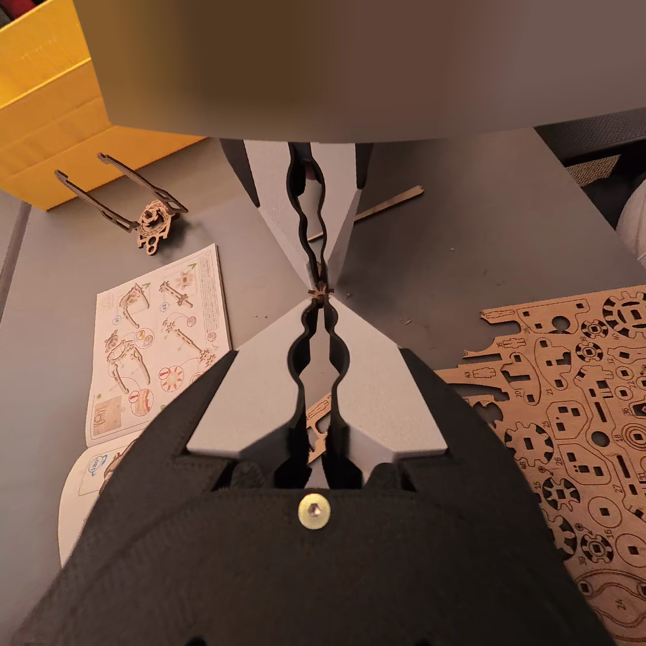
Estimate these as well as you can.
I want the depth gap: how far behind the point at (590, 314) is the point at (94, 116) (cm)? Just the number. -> 11.6
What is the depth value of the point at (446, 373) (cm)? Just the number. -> 17.3
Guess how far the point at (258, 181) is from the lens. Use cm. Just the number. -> 15.8
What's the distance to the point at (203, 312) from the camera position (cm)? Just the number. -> 24.4
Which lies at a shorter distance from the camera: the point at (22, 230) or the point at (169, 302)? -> point at (169, 302)
